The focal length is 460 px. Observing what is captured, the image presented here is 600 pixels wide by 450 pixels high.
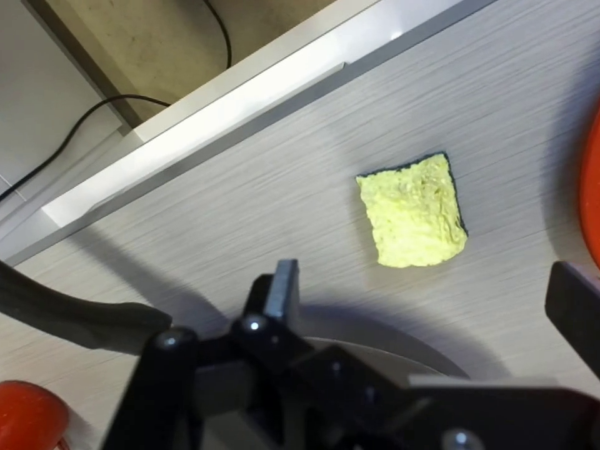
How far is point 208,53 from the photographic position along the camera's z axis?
1.293m

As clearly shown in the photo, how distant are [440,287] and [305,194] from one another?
116 millimetres

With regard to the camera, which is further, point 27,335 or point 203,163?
point 27,335

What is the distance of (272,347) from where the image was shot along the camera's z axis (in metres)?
0.108

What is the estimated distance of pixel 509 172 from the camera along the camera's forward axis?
257mm

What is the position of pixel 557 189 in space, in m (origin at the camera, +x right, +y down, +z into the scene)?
(0.150, -0.021, 0.258)

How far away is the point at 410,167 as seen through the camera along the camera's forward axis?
256 millimetres

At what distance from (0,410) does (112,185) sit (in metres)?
0.442

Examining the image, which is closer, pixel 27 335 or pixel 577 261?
pixel 577 261

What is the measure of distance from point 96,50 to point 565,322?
147.4cm

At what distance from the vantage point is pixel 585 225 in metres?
0.241

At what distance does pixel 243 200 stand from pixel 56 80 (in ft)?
3.668

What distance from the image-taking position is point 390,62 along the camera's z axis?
0.235 metres

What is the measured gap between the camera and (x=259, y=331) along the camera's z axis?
11.3cm

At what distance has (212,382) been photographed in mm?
112

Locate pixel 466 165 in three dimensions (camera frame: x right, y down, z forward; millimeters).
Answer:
(97, -34, 260)

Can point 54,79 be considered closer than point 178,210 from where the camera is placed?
No
